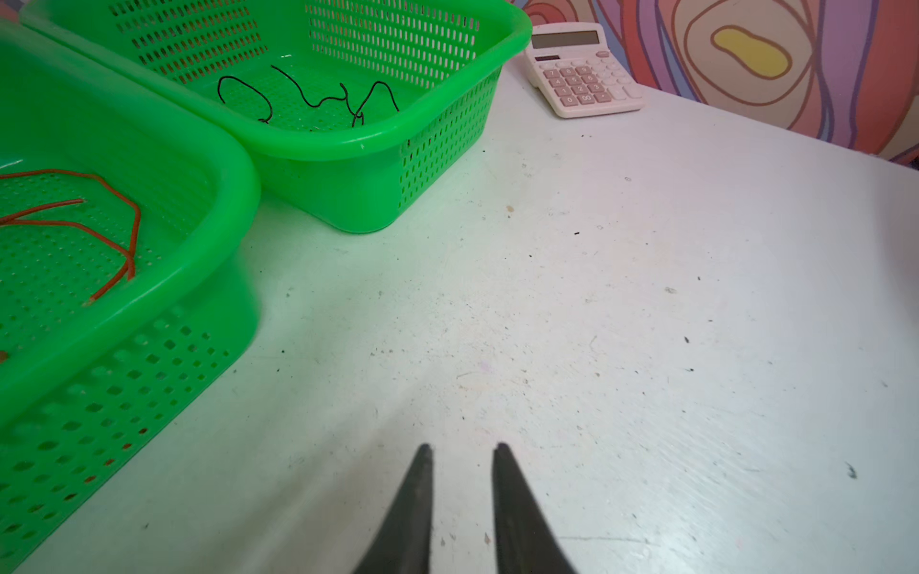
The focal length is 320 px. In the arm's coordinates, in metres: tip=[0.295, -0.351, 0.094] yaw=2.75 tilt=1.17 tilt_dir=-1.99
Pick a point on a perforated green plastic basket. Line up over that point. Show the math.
Perforated green plastic basket: at (435, 46)
Going straight down, the gripper lands at: (452, 509)
Offset right in the picture ≈ -0.021 m
Offset up in the picture ≈ 0.374 m
Picture right, in the arm's axes = (cos(yaw), sin(yaw)) = (cos(2.75), sin(2.75)) = (-0.924, 0.382)
Picture up, in the arm's axes = (-sin(yaw), cos(yaw)) = (-0.382, -0.924)
Move = offset right × picture right + offset up × picture up = -0.021 × (-0.924, 0.382) + 0.374 × (-0.382, -0.924) = (-0.123, -0.354) m
Target = tip + move = (0.295, -0.351) + (-0.123, -0.354) = (0.172, -0.705) m
Length of the move = √((-0.123)² + (-0.354)²) = 0.375 m
Lined up already (within 0.02 m)? 0.375 ≥ 0.02, so no
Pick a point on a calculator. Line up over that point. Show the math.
Calculator: at (576, 72)
Going straight down, the gripper lands at: (452, 509)
Offset right in the picture ≈ 0.148 m
Offset up in the picture ≈ 0.412 m
Picture right, in the arm's axes = (cos(yaw), sin(yaw)) = (cos(2.75), sin(2.75)) = (-0.924, 0.382)
Picture up, in the arm's axes = (-sin(yaw), cos(yaw)) = (-0.382, -0.924)
Move = offset right × picture right + offset up × picture up = 0.148 × (-0.924, 0.382) + 0.412 × (-0.382, -0.924) = (-0.294, -0.324) m
Target = tip + move = (0.295, -0.351) + (-0.294, -0.324) = (0.001, -0.675) m
Length of the move = √((-0.294)² + (-0.324)²) = 0.438 m
Lined up already (within 0.02 m)? 0.438 ≥ 0.02, so no
